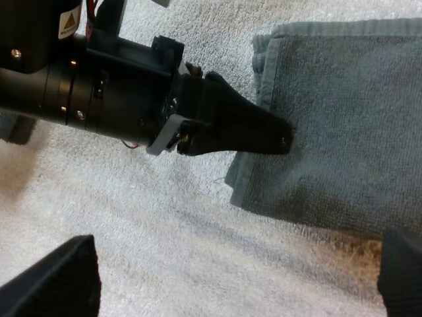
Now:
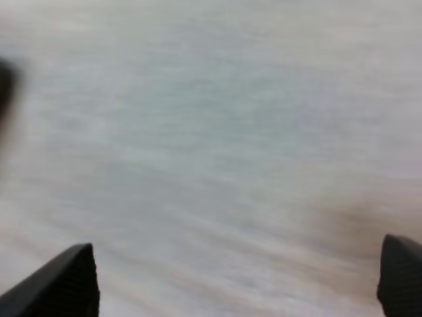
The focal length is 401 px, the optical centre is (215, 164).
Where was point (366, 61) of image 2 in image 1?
out of view
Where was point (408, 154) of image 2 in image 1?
out of view
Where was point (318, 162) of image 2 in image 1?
out of view
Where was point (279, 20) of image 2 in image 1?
out of view
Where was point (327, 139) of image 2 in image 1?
out of view
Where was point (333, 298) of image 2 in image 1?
out of view
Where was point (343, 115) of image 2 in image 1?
out of view
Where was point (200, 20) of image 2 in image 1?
out of view
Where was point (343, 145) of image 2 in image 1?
out of view
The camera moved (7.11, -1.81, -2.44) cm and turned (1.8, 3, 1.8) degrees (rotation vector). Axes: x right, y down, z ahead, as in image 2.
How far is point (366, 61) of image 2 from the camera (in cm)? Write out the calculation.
In image 1: out of view, so can't triangulate
Depth by eye ≈ 29.0 cm
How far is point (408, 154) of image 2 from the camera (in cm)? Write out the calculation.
In image 1: out of view, so can't triangulate
Depth by eye ≈ 26.7 cm
